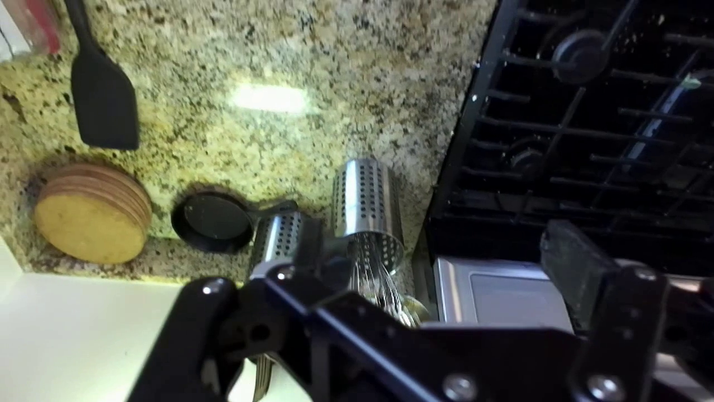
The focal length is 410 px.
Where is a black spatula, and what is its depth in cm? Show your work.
Pixel: (104, 94)
Edge pixels: (71, 78), (123, 72)
Size in the image = √((123 - 71)² + (78 - 72)²) = 52 px
Physical size ≈ 8.2 cm
Depth = focal length × physical size / size in the image = 410 × 8.2 / 52 = 64.7 cm
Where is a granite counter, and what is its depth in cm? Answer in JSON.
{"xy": [222, 51], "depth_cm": 60.9}
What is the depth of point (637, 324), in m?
0.089
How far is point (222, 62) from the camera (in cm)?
61.9
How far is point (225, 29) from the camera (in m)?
0.589
